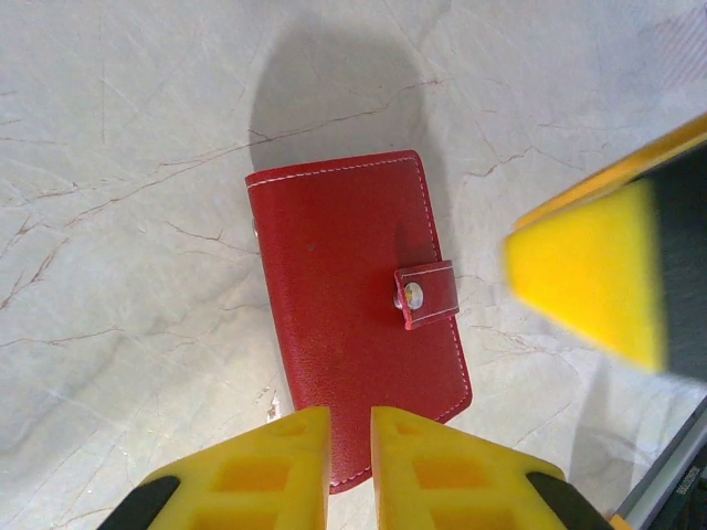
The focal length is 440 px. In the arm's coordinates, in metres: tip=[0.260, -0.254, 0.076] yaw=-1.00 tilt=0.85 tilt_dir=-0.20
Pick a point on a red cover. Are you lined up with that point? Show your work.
Red cover: pixel (343, 223)
Going straight down, the gripper lands at: (237, 393)
Gap right in the picture ≈ 0.025 m
Gap up in the picture ≈ 0.054 m
Picture right, in the arm's axes = (cos(yaw), sin(yaw)) = (cos(-1.00), sin(-1.00)) = (0.540, -0.841)
Picture up, in the arm's axes = (-sin(yaw), cos(yaw)) = (0.841, 0.540)
Move = gap right × picture right + gap up × picture up = 0.025 × (0.540, -0.841) + 0.054 × (0.841, 0.540) = (0.059, 0.008) m
New position = tip + move = (0.260, -0.254) + (0.059, 0.008) = (0.319, -0.246) m
Distance to move = √(0.059² + 0.008²) = 0.060 m
Lined up (within 0.02 m)? 0.060 ≥ 0.02, so no
